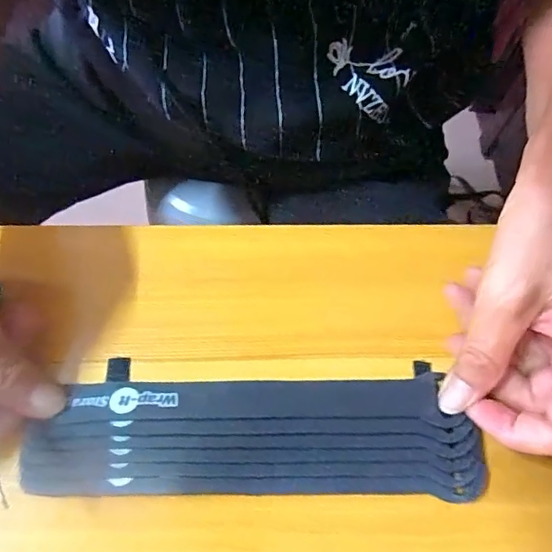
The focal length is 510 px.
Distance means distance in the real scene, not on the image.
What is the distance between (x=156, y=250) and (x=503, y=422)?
0.606 ft

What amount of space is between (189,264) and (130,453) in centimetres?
9.7

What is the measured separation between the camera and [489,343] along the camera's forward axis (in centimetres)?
21.3

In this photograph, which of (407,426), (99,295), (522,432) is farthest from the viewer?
(99,295)

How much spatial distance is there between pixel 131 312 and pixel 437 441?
15.9 centimetres

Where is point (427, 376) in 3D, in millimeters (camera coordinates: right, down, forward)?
(73, 49, 244)

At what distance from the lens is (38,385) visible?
0.225 metres

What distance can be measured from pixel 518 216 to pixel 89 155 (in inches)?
14.18

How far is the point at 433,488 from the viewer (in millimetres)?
223

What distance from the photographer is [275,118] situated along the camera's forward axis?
329 mm

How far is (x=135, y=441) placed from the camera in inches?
8.76

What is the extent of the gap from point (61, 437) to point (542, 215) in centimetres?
22.4

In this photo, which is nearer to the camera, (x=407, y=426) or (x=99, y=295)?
(x=407, y=426)

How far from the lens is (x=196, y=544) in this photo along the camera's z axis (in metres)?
0.214

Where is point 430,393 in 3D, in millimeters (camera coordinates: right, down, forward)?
(73, 55, 239)

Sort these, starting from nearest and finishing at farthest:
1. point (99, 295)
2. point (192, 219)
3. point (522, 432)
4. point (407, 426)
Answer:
point (522, 432) < point (407, 426) < point (99, 295) < point (192, 219)

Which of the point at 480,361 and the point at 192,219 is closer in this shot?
the point at 480,361

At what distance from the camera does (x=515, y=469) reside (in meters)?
0.230

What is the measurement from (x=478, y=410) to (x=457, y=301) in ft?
0.169

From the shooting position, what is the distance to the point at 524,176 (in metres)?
0.217

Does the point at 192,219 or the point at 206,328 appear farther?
the point at 192,219

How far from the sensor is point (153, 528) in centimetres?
21.6

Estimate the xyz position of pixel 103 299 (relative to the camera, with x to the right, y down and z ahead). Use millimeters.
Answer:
(-88, 12, 259)
